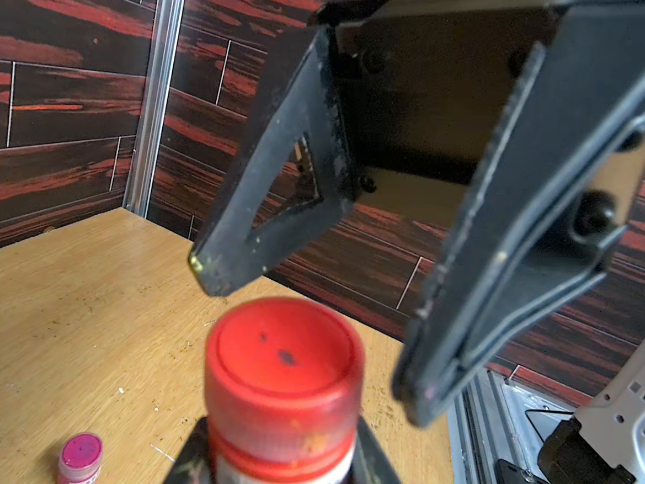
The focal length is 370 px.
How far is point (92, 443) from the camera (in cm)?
31.6
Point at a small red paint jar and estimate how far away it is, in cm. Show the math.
Location: (283, 349)
Edge pixels: (208, 419), (356, 423)
Size in the image = √((356 − 208)² + (423 − 419)²) = 148 px
Real size ≈ 2.9 cm
Distance = focal length × real size / size in the image = 370 × 2.9 / 148 = 7.2 cm
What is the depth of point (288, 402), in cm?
6.4
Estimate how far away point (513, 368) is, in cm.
66.3
